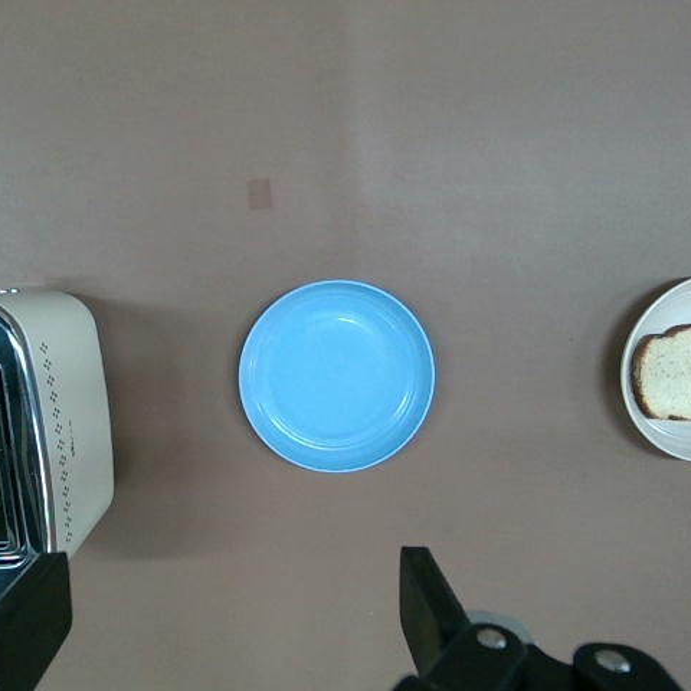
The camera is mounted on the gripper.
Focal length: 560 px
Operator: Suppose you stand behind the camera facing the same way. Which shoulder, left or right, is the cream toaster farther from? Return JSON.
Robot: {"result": "right"}
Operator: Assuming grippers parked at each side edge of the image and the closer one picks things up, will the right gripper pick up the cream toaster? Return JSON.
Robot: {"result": "no"}
